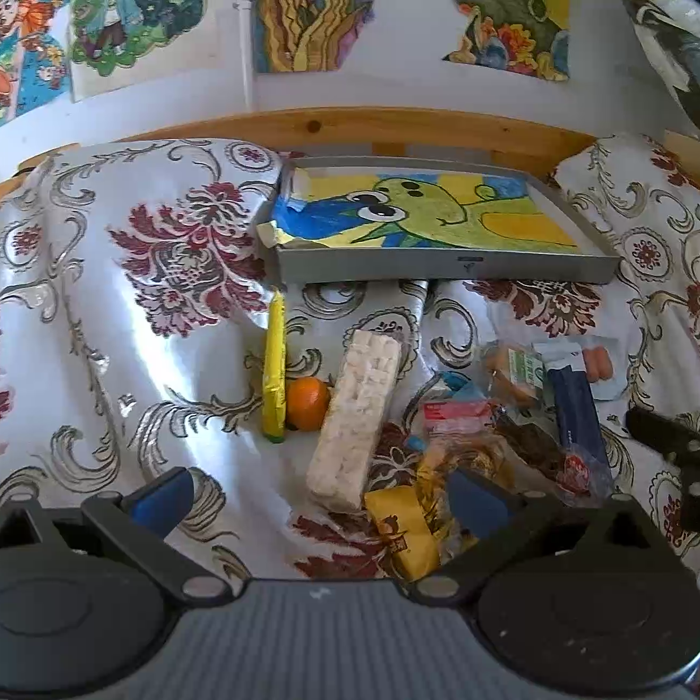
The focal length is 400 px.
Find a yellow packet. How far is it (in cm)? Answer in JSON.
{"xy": [274, 346], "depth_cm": 26.8}
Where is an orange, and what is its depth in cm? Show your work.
Location: (307, 394)
Opposite edges: (308, 377), (308, 431)
Apparent size = 431 − 377 = 54 px
Physical size ≈ 3.7 cm
Distance from the camera = focal length × physical size / apparent size = 400 × 3.7 / 54 = 27.4 cm
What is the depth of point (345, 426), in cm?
24.9
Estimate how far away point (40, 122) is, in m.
0.466
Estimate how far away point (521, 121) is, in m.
0.458
